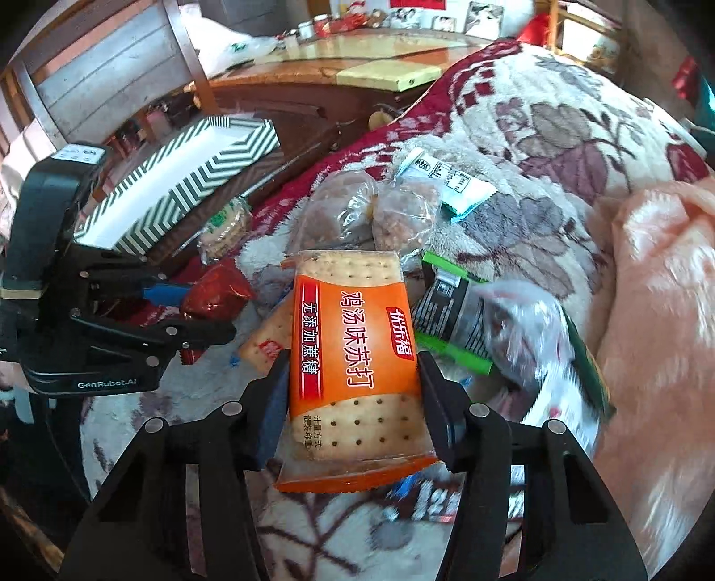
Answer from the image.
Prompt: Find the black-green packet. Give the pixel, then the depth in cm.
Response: (447,313), 14.6cm

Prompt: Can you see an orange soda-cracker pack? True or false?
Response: True

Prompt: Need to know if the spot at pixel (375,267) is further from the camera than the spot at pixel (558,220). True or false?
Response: False

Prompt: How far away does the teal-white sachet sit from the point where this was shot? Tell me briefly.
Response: About 19.7cm.

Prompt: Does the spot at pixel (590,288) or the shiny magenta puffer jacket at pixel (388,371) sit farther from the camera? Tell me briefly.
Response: I don't see the shiny magenta puffer jacket anywhere in the frame.

